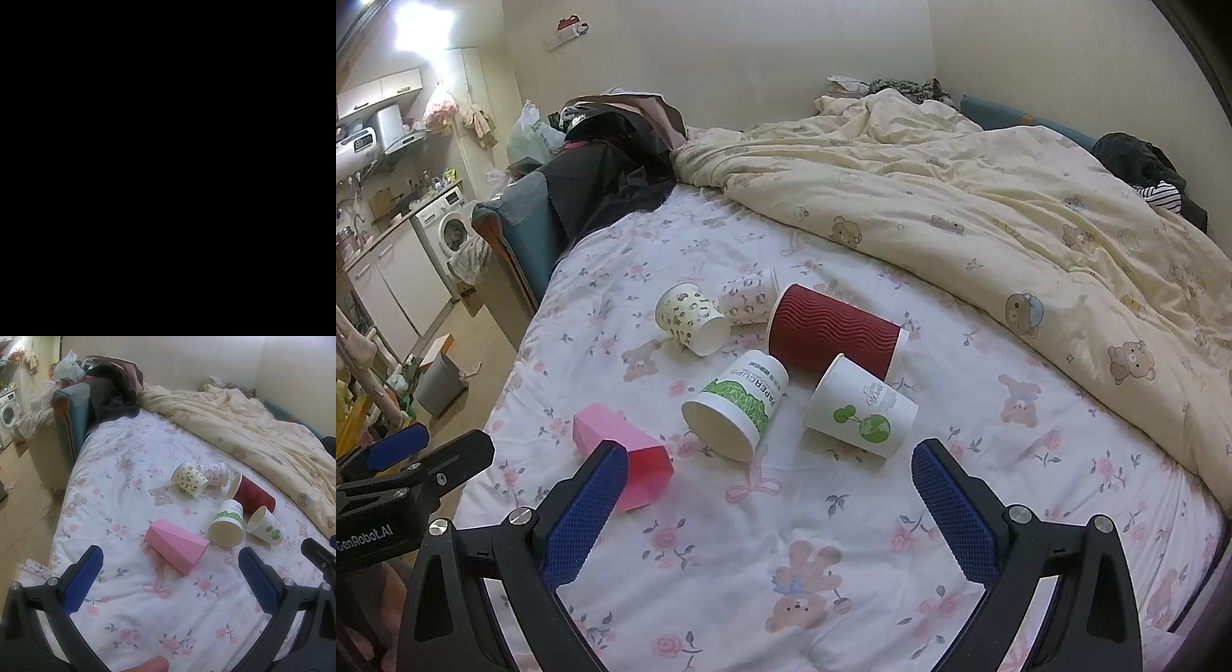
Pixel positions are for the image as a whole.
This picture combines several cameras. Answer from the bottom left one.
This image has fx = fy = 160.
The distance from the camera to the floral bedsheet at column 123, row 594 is 213mm.
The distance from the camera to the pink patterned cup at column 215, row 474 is 390mm.
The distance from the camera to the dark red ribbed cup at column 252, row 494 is 337mm.
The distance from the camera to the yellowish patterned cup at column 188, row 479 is 357mm.
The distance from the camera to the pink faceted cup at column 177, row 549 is 232mm.
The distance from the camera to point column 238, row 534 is 269mm.
